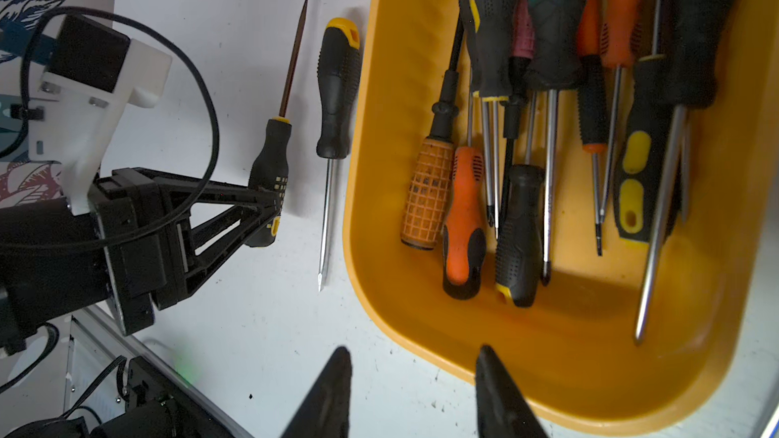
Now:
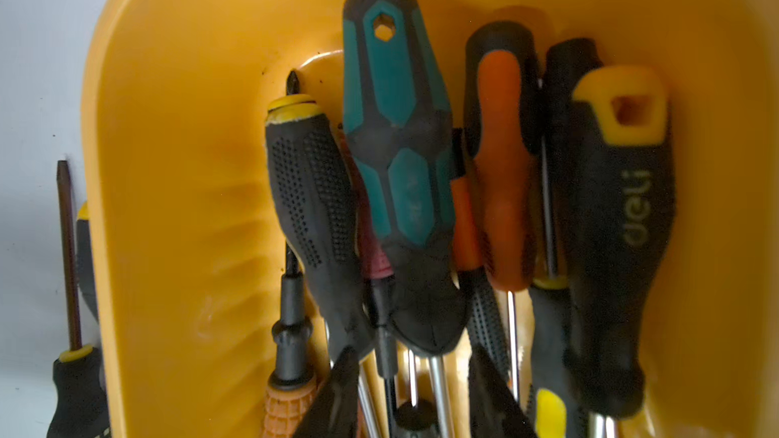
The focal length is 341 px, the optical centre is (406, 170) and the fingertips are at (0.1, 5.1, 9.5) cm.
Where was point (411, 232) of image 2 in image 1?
out of view
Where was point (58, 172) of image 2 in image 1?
[304, 4]
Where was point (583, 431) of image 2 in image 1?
[662, 143]
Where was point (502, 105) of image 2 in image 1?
out of view
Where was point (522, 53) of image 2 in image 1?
out of view
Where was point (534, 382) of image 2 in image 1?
[627, 133]
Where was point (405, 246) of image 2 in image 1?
[552, 0]
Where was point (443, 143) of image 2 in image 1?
out of view
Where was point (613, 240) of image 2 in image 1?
out of view
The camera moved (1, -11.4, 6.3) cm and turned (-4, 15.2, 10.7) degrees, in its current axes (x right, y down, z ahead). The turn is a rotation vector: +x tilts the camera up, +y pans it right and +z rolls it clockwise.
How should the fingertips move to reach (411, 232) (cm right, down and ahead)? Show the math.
In image 1: out of view, so can't triangulate
Depth ≈ 9.8 cm
Right of the camera = (x - centre x) × depth / focal length = (411 - 406) × 9.8 / 341 = 0.1 cm
Down from the camera = (y - centre y) × depth / focal length = (232 - 170) × 9.8 / 341 = 1.8 cm
From the fingertips = (right, down, depth) - fingertips = (0.1, 1.8, 9.8) - (0.1, 5.1, 9.5) = (0.0, -3.3, 0.3) cm
If I closed now, would that point be between the fingertips? no
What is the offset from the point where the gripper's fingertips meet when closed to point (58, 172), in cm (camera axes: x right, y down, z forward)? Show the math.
In image 1: (304, 4)
Lens distortion: small, but non-square pixels can throw off triangulation
Depth ≈ 18.3 cm
Right of the camera = (x - centre x) × depth / focal length = (58 - 406) × 18.3 / 341 = -18.7 cm
Down from the camera = (y - centre y) × depth / focal length = (172 - 170) × 18.3 / 341 = 0.1 cm
From the fingertips = (right, down, depth) - fingertips = (-18.7, 0.1, 18.3) - (0.1, 5.1, 9.5) = (-18.8, -5.0, 8.8) cm
If I closed now, would that point be between the fingertips? no
